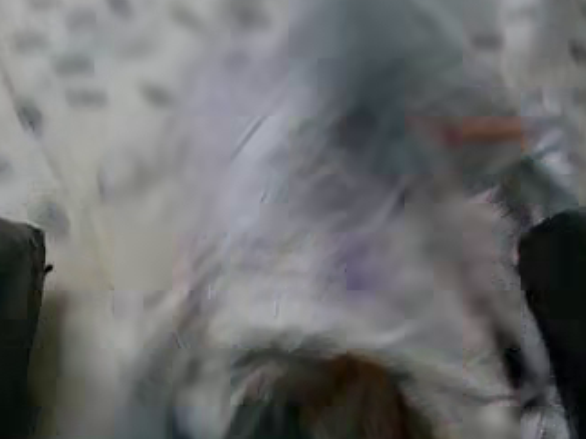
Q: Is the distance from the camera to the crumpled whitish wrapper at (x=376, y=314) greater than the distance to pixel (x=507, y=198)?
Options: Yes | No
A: No
